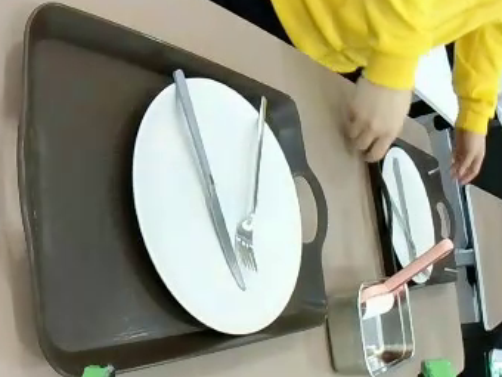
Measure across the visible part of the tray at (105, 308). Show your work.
Real span ≈ 28.1 cm
Edge pixels: (150, 37), (193, 355)
Span in the image = √((193 - 150)² + (355 - 37)²) = 321 px
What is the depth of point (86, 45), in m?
0.424
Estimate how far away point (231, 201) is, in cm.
54.1
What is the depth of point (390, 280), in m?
0.713
